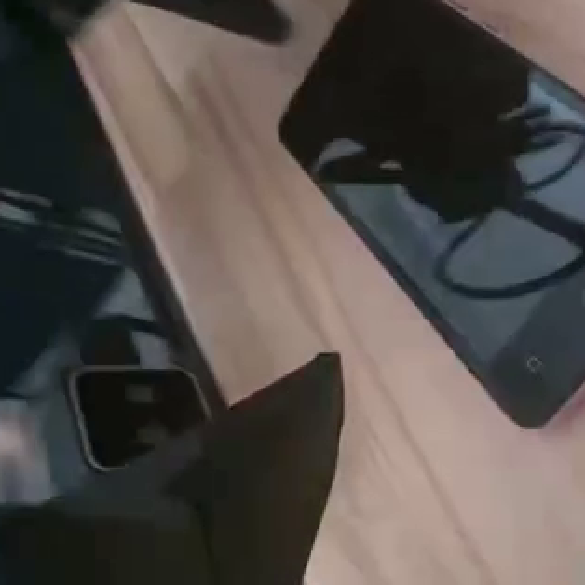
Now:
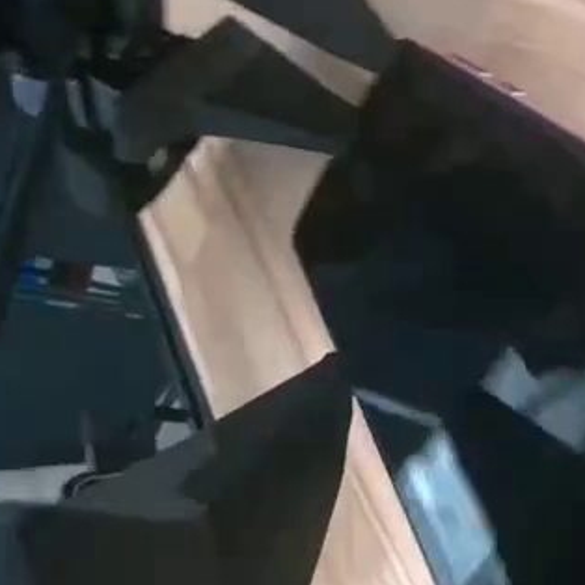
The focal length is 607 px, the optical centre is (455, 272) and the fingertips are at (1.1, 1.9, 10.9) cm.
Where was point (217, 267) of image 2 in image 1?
[200, 194]
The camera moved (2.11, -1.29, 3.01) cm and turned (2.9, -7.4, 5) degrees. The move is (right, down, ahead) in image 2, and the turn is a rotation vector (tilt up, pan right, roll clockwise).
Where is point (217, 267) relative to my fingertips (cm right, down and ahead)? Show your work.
Same point in image 1: (200, 194)
Lens distortion: small
Without the rotation = (200, 194) rotated by (-2.9, 7.4, -5) degrees = (285, 246)
Parallax in x = 285 − 217 = 68 px
Pixels from centre = 285 − 455 = -170 px
Depth = (focal length × move right − pixels from centre × move ahead) / parallax = (607 × 2.11 − (-170) × 3.01) / 68 = (1280.77 − (-511.7)) / 68 = 1792.47 / 68 = 26.4 cm
Right of the camera = (x − centre x) × depth / focal length = (217 − 455) × 26.4 / 607 = -10.4 cm
Down from the camera = (y − centre y) × depth / focal length = (267 − 272) × 26.4 / 607 = -0.2 cm
Offset = (right, down, depth) − fingertips = (-10.4, -0.2, 26.4) − (1.1, 1.9, 10.9) = (-11.5, -2.1, 15.5) cm
Between the fingers? no
